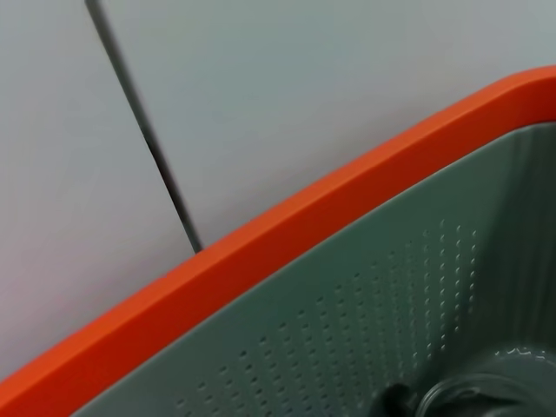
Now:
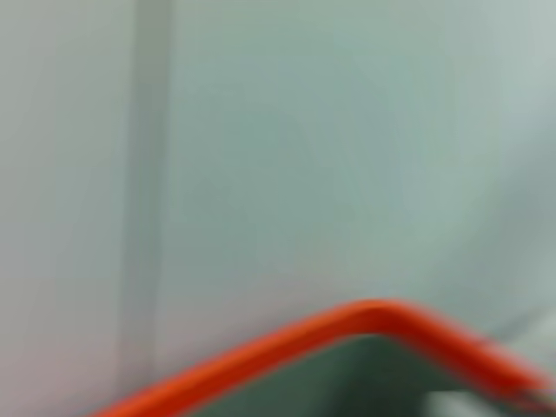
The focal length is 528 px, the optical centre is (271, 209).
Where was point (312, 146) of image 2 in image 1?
out of view
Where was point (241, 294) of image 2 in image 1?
[375, 92]
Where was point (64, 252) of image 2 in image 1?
[71, 56]
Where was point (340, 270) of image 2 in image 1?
[533, 33]
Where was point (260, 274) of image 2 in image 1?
[400, 55]
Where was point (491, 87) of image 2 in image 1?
out of view
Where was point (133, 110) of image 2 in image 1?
out of view
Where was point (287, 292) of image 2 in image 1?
[450, 80]
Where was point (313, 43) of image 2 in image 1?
out of view
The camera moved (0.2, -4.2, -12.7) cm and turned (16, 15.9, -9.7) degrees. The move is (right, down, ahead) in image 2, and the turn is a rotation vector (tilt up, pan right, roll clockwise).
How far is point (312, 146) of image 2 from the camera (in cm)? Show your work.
Match in image 1: out of view, so can't triangulate
Depth: about 37.3 cm
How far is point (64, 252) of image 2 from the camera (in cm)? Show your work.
Match in image 1: (71, 56)
Lens distortion: small
Corrected for the turn = (71, 56) rotated by (-16, -15.9, 9.7) degrees = (-84, 149)
Parallax in x = -84 - 64 = -148 px
Pixels from centre = -84 - 271 = -355 px
Depth = (focal length * move right - pixels from centre * move ahead) / parallax = (528 * 0.2 - (-355) * (-12.7)) / (-148) = (105.6 - 4508.5) / (-148) = -4402.9 / (-148) = 29.7 cm
